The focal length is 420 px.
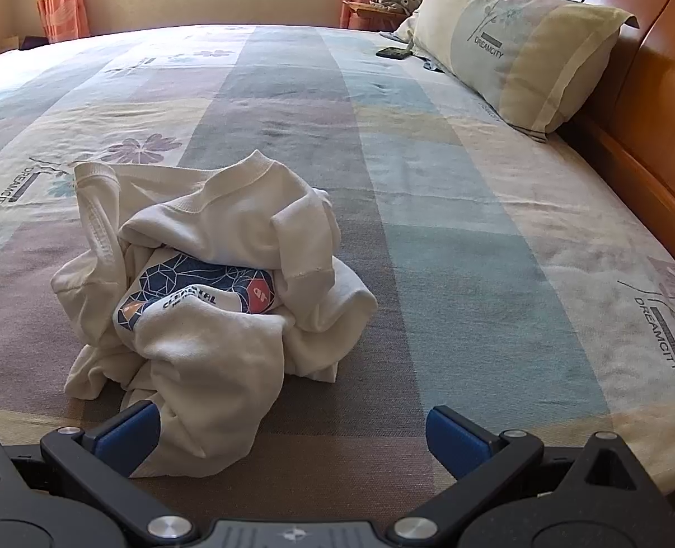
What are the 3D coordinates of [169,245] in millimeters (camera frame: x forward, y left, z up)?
(270, 115, 21)

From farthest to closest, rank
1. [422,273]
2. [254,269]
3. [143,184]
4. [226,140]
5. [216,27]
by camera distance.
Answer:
[216,27] > [226,140] > [422,273] > [143,184] > [254,269]

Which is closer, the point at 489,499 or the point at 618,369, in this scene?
the point at 489,499

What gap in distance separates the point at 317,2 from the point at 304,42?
138.4cm

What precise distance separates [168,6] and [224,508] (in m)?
2.785

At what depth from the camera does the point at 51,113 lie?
62.9cm

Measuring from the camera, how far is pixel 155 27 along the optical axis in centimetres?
214.3

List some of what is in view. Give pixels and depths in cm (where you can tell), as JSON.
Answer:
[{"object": "pillow", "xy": [510, 55], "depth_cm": 73.2}, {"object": "wooden headboard", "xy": [671, 72]}]

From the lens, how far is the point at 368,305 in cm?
26.8

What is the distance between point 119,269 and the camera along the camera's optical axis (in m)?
0.244

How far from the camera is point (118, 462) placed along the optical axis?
3.58 inches

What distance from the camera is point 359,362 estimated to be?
0.313 m

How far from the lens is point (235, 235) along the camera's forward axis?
25.7 cm

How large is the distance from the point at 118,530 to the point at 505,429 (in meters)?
0.294

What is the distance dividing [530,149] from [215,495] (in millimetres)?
748

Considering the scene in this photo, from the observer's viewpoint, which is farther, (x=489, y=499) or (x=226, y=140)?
(x=226, y=140)

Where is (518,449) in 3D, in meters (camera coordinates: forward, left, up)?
(0.079, -0.041, -0.037)

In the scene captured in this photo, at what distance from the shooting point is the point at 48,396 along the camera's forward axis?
0.247 metres
